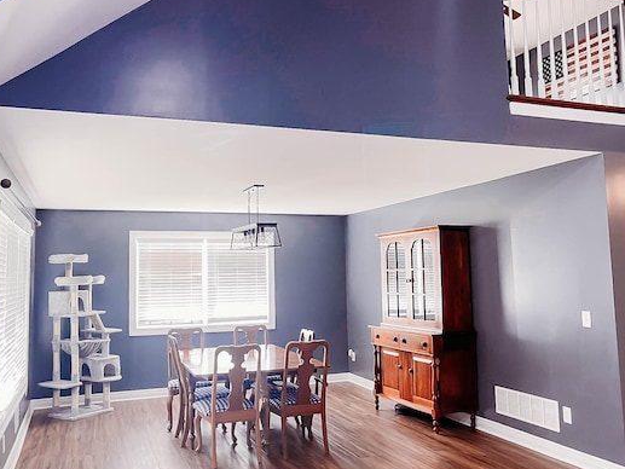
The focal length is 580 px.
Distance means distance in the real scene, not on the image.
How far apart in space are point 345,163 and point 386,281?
7.68 ft

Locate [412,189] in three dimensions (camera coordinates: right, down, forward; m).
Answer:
(1.01, -0.46, 5.80)

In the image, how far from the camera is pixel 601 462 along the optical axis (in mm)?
4234

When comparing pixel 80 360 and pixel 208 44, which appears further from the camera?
pixel 80 360

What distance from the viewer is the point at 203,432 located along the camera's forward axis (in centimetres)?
562

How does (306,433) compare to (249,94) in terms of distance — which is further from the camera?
(306,433)

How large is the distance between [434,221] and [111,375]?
4.22 meters

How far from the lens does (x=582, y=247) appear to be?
443 cm

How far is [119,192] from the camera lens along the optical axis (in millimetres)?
5574

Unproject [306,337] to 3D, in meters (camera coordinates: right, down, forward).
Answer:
(-0.06, 1.06, 6.00)

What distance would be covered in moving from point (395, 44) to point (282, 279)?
15.7 ft

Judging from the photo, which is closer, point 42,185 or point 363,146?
point 363,146

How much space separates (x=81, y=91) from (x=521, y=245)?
147 inches

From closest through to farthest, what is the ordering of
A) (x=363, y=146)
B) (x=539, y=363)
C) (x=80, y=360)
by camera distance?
(x=363, y=146) → (x=539, y=363) → (x=80, y=360)

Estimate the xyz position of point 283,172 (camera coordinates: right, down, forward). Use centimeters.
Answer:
(-23, -50, 467)

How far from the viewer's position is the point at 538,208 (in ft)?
15.9

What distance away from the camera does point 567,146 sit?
13.7 ft

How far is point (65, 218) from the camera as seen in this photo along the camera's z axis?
6.97m

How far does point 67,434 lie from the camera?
5595mm

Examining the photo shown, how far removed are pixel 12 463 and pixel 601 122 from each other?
17.0 feet

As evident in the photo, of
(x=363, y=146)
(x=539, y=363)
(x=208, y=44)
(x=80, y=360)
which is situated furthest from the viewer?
(x=80, y=360)

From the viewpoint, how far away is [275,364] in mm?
5165

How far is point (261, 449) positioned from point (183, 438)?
0.75 metres
